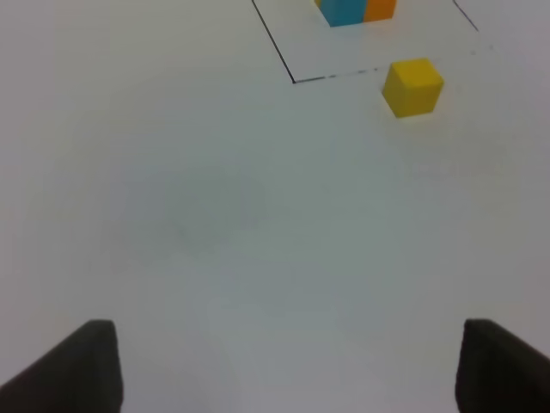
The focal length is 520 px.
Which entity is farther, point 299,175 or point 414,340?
point 299,175

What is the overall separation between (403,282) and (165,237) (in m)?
0.189

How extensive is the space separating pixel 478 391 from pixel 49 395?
0.085 metres

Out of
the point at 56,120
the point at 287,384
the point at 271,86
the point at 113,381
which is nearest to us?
the point at 113,381

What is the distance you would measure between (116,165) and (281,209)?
15.0cm

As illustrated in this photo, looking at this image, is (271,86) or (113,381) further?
(271,86)

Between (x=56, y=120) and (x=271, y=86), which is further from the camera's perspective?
(x=271, y=86)

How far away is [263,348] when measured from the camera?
1.187 ft

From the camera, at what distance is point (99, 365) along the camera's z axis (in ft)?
0.353

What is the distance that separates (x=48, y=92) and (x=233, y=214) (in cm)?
23.0

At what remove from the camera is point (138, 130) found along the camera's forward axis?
0.484 metres

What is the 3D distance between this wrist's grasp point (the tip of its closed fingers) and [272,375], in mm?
242

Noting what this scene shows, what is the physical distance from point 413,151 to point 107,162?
0.278m

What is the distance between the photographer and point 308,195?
449 millimetres

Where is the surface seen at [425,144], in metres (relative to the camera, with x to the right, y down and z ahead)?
(0.139, -0.062, 0.497)

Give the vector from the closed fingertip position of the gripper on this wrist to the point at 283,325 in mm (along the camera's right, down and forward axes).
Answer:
(-1, 53, 250)

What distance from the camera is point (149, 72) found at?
1.750 ft

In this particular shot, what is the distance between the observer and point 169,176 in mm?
452

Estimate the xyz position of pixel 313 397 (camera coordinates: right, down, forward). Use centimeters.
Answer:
(2.2, 12.3, 34.4)

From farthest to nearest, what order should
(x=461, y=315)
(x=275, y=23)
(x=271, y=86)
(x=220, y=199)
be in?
1. (x=275, y=23)
2. (x=271, y=86)
3. (x=220, y=199)
4. (x=461, y=315)

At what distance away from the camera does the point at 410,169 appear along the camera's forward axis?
476 millimetres

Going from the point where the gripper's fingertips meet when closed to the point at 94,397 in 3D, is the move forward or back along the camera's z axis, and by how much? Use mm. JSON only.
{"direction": "back", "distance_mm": 18}

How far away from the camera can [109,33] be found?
56.9 centimetres

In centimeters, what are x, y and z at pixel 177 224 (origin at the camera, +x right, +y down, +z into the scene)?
(-8.3, 1.2, 42.1)

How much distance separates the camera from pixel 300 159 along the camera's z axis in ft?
1.555

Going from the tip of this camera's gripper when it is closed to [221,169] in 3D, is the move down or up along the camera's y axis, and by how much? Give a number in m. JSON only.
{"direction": "up", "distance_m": 0.066}

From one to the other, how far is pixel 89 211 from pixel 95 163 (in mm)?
52
